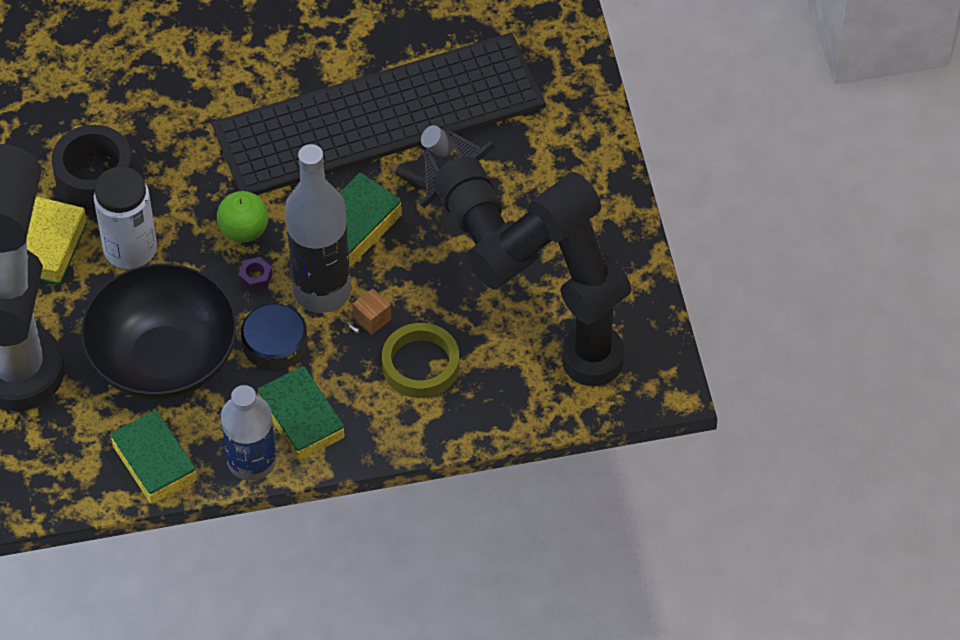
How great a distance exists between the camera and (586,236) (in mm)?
3956

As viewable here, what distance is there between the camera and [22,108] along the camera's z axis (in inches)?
172.93

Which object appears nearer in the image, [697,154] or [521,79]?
[521,79]

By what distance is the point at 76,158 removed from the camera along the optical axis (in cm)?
433.9

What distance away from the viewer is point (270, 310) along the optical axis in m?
4.170

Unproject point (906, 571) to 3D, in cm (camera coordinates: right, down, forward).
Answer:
(62.7, 36.9, 473.9)

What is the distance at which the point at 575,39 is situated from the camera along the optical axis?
14.603ft

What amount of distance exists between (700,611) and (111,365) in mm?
1037

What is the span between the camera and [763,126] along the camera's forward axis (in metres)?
5.179

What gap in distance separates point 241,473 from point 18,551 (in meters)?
0.295

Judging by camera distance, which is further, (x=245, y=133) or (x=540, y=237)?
(x=245, y=133)

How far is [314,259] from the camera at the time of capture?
13.467ft

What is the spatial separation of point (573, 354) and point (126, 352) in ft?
1.897

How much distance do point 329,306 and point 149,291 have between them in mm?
235

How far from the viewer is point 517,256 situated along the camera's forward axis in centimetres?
397.8

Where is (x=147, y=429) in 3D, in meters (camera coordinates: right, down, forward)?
(-0.420, 0.138, 4.079)
